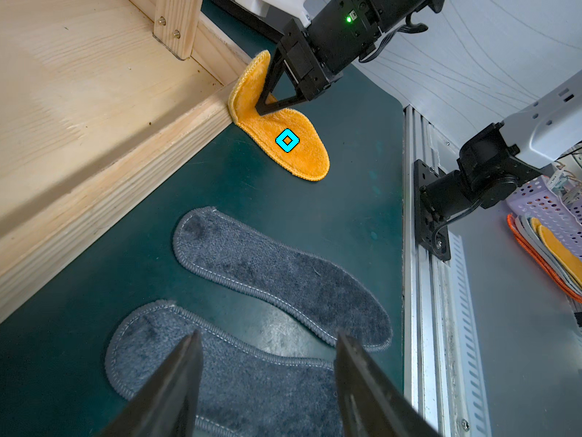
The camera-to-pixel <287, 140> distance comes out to 34 centimetres.
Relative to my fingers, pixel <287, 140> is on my right.
